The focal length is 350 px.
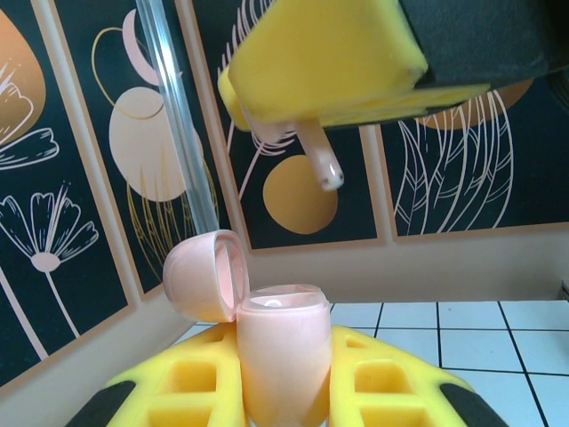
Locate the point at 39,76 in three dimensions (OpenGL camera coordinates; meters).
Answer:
(-0.391, 0.222, -0.559)

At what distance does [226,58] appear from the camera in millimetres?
768

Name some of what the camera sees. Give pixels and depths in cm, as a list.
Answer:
- pale pink earbud [319,156]: 7.8 cm
- pale pink charging case [283,334]: 6.7 cm

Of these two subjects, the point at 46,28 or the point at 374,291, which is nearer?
the point at 46,28

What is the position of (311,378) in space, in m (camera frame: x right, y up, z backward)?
(0.006, -0.031, -0.068)

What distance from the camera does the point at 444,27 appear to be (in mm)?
67

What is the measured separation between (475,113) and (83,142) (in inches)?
27.46

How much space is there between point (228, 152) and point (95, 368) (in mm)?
509

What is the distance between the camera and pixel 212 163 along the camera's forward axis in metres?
0.852

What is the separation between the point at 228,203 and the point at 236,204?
0.020m

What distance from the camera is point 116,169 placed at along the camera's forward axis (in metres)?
0.678

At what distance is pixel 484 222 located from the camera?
2.173ft

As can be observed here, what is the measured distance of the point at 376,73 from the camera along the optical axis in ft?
0.224

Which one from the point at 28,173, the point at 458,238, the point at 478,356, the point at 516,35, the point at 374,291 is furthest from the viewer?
the point at 374,291

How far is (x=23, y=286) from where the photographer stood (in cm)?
50.3

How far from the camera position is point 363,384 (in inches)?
2.76

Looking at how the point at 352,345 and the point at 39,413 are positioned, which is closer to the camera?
the point at 352,345

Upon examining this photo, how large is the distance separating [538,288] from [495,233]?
129 mm
